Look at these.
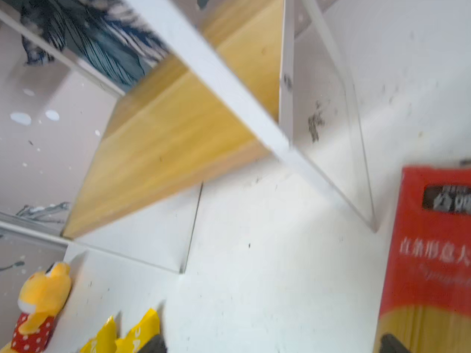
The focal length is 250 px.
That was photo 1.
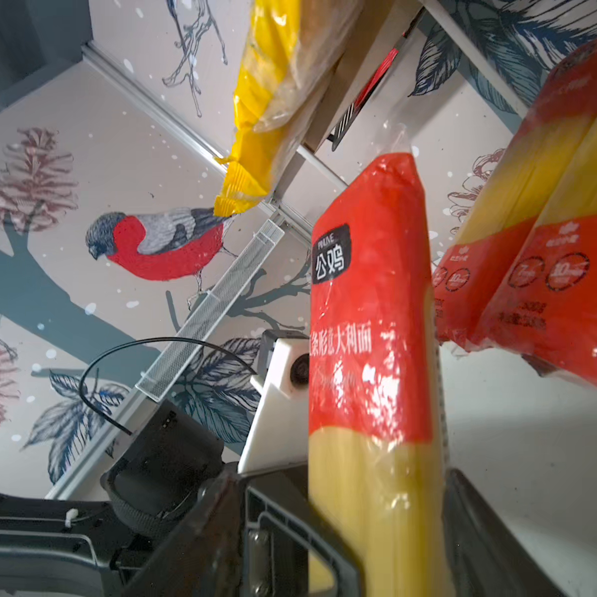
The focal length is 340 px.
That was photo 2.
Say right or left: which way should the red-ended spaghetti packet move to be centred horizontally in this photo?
Left.

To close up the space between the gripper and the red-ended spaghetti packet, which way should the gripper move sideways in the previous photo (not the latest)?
Right.

